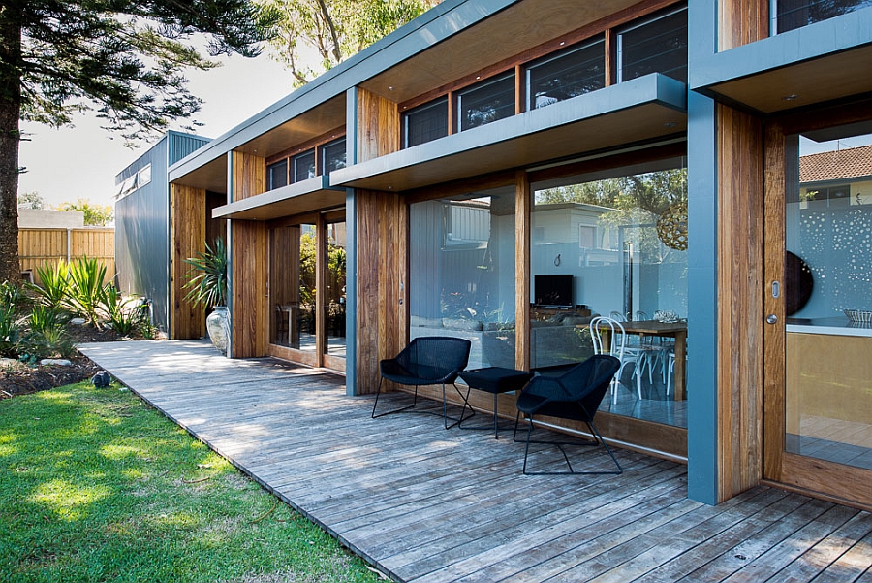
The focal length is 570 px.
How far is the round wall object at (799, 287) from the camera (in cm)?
324.8
